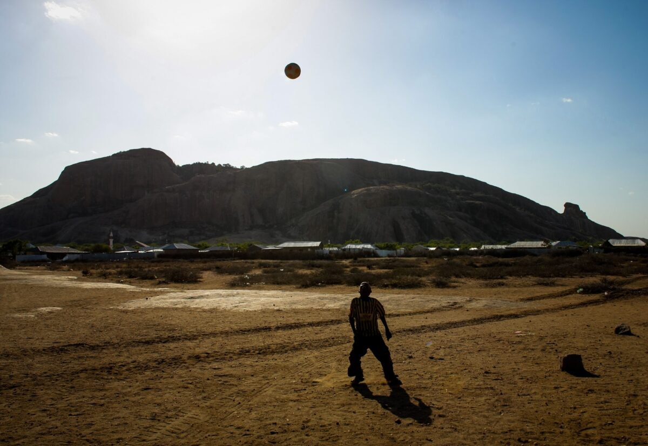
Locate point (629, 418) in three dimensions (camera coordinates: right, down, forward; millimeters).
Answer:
(3522, 2251, 5457)

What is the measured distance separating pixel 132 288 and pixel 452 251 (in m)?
44.7

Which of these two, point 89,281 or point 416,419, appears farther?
point 89,281

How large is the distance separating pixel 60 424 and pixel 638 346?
9.94 metres

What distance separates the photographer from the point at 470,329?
11.4 m

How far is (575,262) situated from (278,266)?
78.6ft

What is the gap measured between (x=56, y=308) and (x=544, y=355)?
1477cm

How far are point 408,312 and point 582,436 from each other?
975cm

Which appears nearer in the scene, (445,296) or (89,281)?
(445,296)

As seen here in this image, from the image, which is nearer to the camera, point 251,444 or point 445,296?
point 251,444

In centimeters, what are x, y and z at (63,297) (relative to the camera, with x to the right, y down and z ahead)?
(-1060, 302, 1925)

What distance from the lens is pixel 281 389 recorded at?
6.93 metres

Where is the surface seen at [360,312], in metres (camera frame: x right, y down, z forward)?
(0.55, 1.34, 7.09)

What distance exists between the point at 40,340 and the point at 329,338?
20.5 feet

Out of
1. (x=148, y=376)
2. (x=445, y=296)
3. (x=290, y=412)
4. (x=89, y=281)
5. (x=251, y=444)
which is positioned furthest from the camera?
(x=89, y=281)

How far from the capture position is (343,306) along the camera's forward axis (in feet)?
52.4

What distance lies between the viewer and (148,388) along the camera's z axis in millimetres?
7023

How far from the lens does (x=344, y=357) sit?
884cm

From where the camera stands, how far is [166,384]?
7219 millimetres

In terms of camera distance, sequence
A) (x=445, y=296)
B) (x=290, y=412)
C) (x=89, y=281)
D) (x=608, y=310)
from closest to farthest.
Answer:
(x=290, y=412) → (x=608, y=310) → (x=445, y=296) → (x=89, y=281)

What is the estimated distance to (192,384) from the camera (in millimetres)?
7199

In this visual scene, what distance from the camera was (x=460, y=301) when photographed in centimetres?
1691

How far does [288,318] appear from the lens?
1378 centimetres
